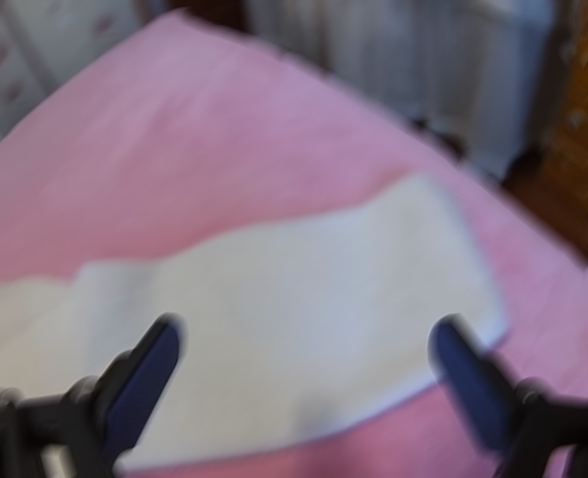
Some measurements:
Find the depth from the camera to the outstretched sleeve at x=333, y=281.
roughly 9.5 inches
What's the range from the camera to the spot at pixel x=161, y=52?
roughly 27.2 inches
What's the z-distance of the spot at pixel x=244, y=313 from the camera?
roughly 9.5 inches
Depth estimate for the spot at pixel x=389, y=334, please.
roughly 8.2 inches
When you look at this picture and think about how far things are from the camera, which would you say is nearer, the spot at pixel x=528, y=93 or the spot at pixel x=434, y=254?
the spot at pixel x=434, y=254
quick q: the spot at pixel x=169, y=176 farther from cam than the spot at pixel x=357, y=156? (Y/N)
Y
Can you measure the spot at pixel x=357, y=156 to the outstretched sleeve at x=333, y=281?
roughly 5.3 inches
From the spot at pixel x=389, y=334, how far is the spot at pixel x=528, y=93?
roughly 31.3 inches
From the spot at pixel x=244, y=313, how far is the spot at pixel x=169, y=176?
roughly 8.1 inches
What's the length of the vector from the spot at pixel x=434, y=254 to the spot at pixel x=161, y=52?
roughly 31.6 inches
